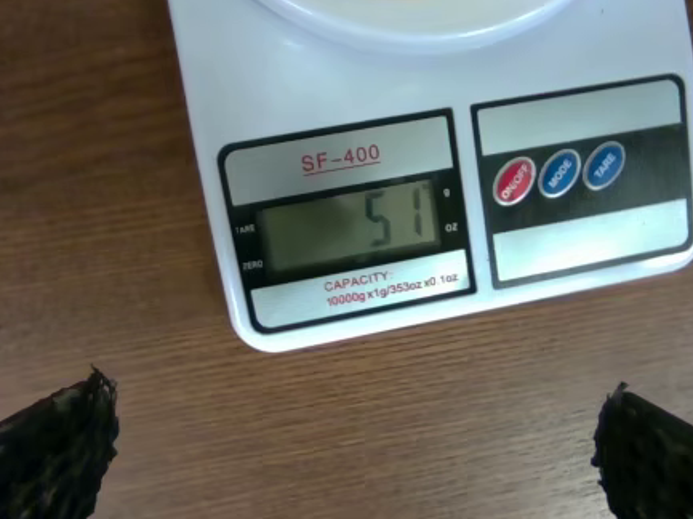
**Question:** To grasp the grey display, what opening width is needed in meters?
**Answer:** 0.02 m

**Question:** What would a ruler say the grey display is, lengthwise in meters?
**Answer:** 0.05 m

